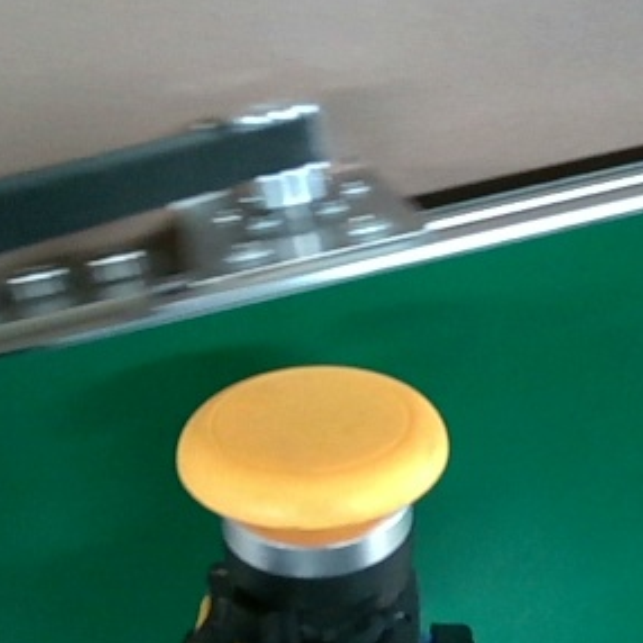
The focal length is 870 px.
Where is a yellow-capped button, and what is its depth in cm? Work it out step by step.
Pixel: (309, 455)
Edges: (178, 456), (446, 456)
Size in the image = 446 - 178 = 268 px
Physical size: about 4.0 cm
Depth = focal length * physical size / size in the image = 870 * 4.0 / 268 = 13.0 cm
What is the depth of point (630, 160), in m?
0.254
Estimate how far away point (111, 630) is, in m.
0.189
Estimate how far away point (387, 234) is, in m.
0.176
